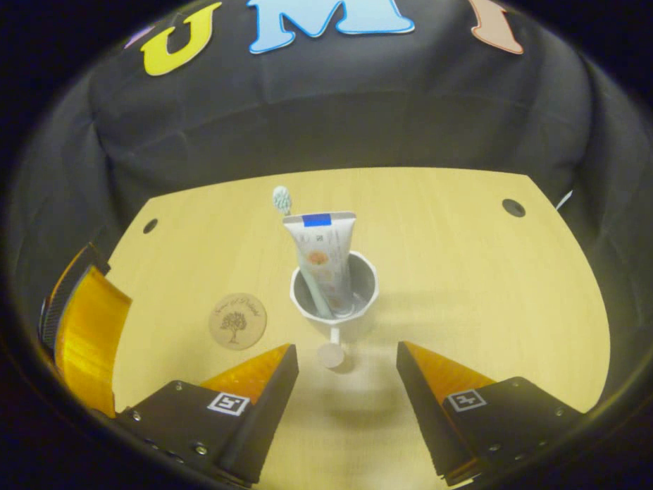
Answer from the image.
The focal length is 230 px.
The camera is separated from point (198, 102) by 15.8in.
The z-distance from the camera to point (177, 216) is 18.8in.
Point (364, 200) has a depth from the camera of 15.6in.
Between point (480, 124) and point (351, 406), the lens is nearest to point (351, 406).
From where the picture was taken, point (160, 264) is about 14.7in away.
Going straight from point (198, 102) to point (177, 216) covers 13.7in.
